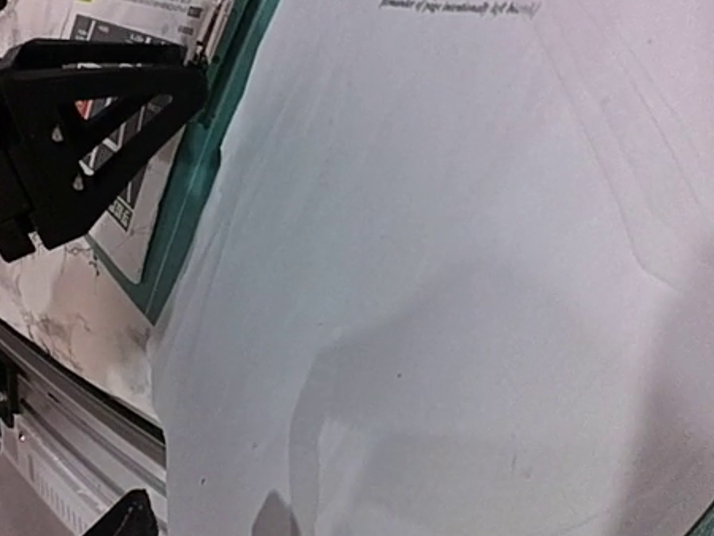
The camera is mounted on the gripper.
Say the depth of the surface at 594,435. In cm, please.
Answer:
14.4 centimeters
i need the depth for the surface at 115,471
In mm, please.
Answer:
323 millimeters
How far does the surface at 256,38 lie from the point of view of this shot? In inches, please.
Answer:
8.8 inches
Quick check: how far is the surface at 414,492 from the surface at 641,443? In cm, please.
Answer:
8.0 centimeters
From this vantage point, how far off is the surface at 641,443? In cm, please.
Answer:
13.6 centimeters
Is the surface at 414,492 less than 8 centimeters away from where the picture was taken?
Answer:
No
